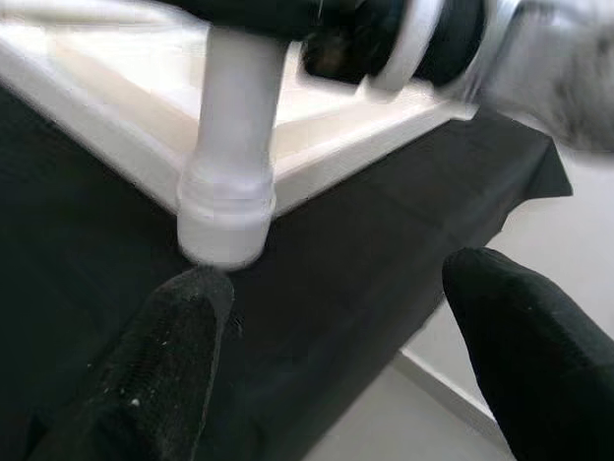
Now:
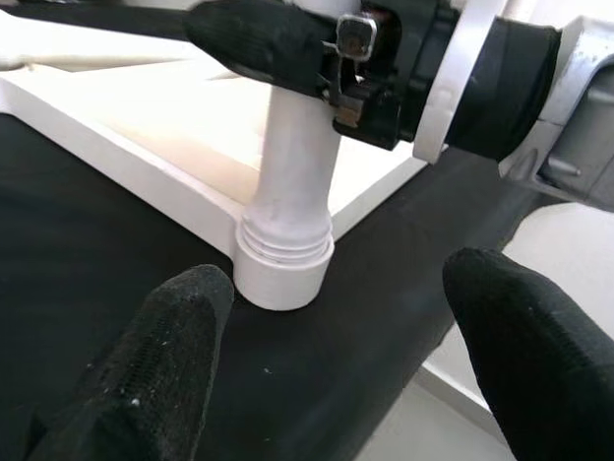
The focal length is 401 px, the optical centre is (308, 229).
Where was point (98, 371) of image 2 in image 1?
on the gripper
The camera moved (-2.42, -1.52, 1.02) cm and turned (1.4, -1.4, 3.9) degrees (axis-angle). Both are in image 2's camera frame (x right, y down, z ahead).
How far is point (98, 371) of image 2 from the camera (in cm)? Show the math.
Same point in image 1: it moves with the camera, so can't triangulate
Depth: about 6.1 cm
